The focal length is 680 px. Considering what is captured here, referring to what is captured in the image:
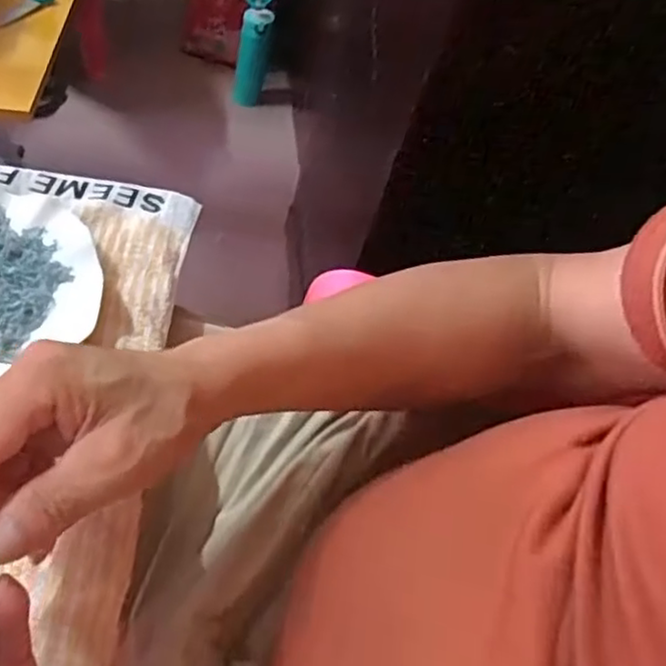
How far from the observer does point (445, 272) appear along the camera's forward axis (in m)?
0.41

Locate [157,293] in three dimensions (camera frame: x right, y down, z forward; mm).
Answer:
(-120, -28, 446)

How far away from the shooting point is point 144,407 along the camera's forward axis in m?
0.28

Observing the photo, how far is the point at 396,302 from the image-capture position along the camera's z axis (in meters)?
0.38

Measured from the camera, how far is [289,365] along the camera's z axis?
354 millimetres

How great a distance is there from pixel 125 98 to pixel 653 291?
4.671ft

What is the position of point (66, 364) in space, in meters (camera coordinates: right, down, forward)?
(-0.108, 0.013, 0.262)

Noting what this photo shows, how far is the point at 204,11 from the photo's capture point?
142.2cm

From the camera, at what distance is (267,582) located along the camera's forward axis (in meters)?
0.40

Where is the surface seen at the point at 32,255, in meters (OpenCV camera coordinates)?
(-0.201, -0.051, 0.418)

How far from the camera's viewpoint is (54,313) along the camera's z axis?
40.5 cm

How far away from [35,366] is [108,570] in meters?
0.13

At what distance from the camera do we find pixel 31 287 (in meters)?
0.41

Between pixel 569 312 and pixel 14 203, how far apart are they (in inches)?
13.99

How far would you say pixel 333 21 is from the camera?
1.46 meters
